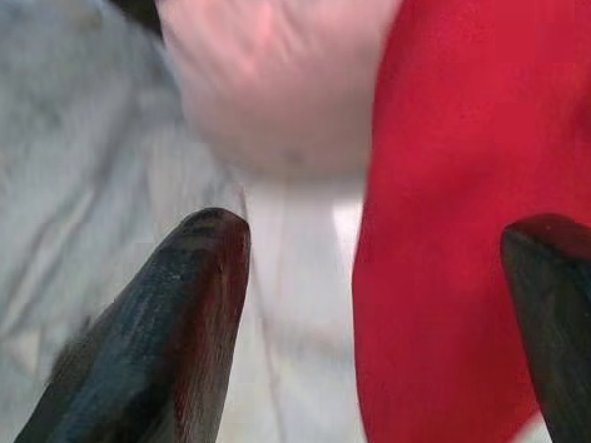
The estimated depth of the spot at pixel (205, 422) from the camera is 74 millimetres.
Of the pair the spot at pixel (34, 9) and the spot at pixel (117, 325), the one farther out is the spot at pixel (34, 9).
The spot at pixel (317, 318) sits 727 millimetres from the camera.
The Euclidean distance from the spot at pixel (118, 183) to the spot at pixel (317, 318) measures 384 millimetres.
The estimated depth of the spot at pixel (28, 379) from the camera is 811 millimetres.
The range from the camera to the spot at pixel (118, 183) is 828 millimetres.
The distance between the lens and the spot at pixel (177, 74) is 549 millimetres.
